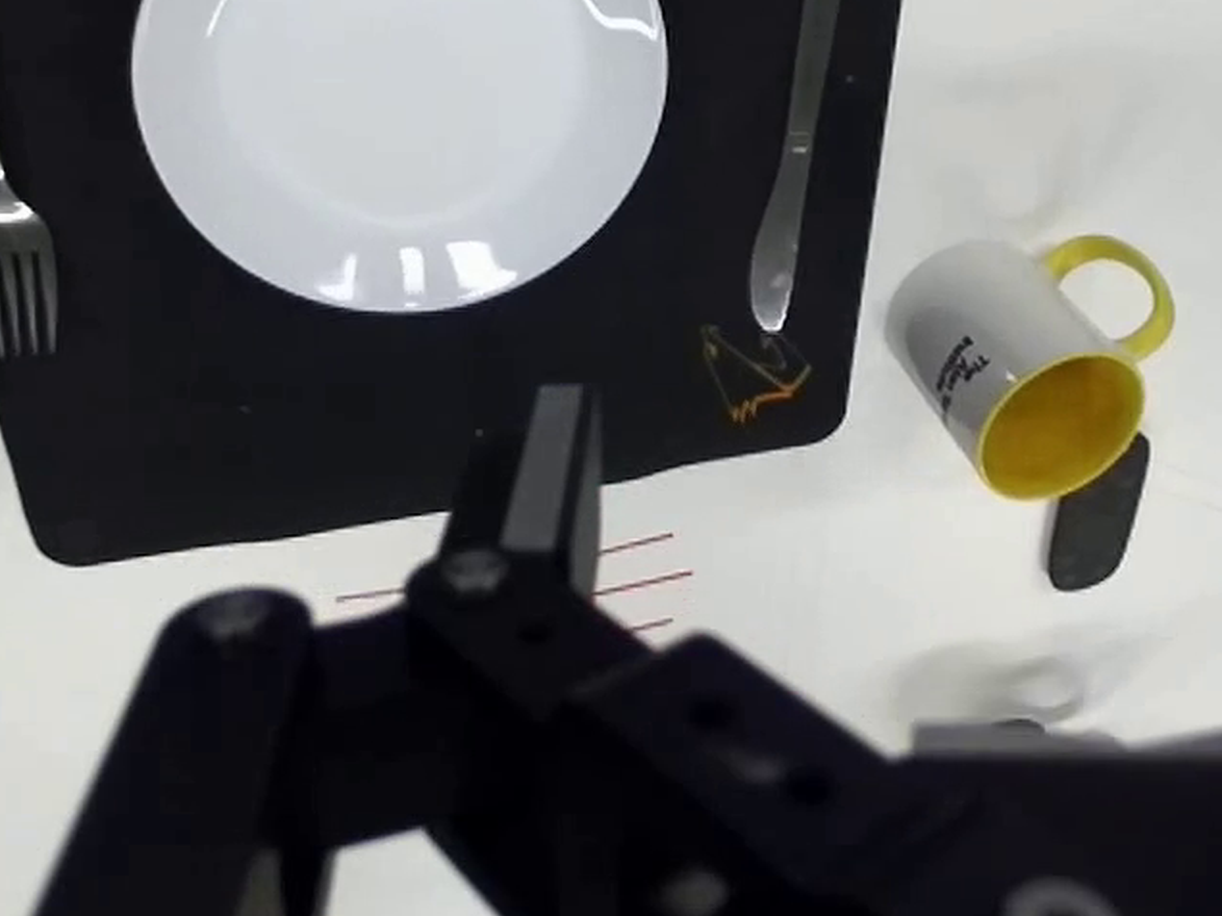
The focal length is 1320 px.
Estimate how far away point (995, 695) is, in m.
0.831
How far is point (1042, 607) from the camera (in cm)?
79.7
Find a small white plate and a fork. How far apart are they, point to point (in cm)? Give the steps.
Small white plate: pixel (401, 12), depth ≈ 47.5 cm
Fork: pixel (8, 239), depth ≈ 47.8 cm
Difference across the image ≈ 16.5 cm
Depth difference = 47.8 - 47.5 = 0.3 cm
Distance = sqrt(difference across the image^2 + depth difference^2) = sqrt(16.5^2 + 0.3^2) = 16.5 cm
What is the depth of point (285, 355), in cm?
54.0
